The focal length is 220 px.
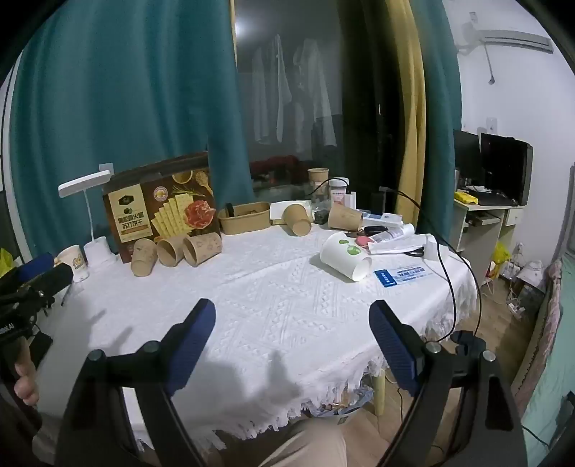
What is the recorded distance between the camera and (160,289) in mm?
412

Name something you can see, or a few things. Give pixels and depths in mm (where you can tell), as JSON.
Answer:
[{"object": "black cable", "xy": [449, 280]}, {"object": "white tablecloth", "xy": [273, 295], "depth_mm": 387}]

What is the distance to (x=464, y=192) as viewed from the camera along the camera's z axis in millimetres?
902

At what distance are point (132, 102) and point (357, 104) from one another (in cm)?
111.6

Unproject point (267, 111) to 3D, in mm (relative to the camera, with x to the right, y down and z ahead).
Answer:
(-139, -768, 1148)

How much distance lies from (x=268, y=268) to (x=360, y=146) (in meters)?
1.009

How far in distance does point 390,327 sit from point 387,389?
3.253ft

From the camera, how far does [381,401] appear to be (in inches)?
23.66

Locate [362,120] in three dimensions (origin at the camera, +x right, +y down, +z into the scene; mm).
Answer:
(401, -675, 1063)

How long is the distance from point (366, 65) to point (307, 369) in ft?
4.447

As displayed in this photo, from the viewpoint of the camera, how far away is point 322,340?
11.24 inches

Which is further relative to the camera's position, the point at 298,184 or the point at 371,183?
the point at 298,184

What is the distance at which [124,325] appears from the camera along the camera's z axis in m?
0.304

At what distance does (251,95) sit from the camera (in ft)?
3.384

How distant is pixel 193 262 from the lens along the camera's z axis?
0.510 m

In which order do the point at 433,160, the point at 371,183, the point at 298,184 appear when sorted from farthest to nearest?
the point at 298,184, the point at 371,183, the point at 433,160

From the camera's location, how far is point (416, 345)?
70 millimetres

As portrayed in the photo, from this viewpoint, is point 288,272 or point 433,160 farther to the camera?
point 433,160
